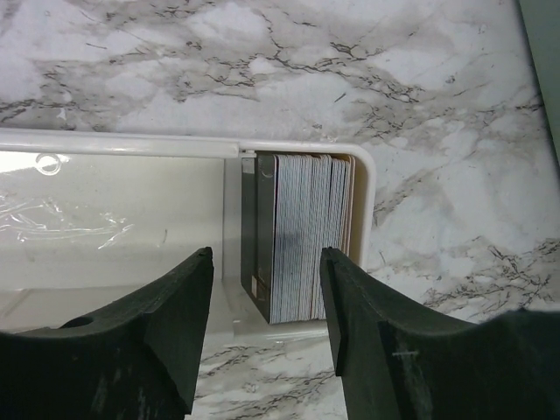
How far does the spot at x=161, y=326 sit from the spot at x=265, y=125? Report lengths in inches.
I get 5.9 in.
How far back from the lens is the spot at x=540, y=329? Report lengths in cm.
Estimated at 3.2 cm.
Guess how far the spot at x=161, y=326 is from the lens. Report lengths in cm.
8.6 cm or so.
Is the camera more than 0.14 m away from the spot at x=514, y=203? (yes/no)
yes
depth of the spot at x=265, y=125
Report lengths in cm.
Its depth is about 20.9 cm.
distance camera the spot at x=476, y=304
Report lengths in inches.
It's 11.2 in away.
